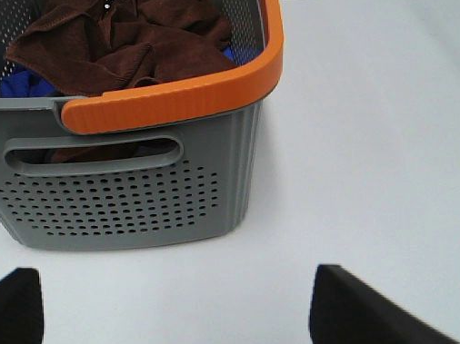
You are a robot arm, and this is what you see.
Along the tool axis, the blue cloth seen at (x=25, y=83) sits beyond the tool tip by 14.4 in.
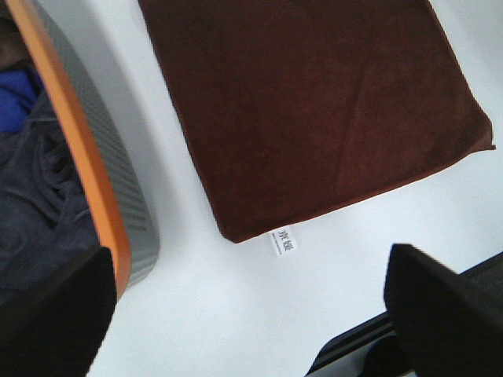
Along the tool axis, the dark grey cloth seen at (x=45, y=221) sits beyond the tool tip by 8.9 in.
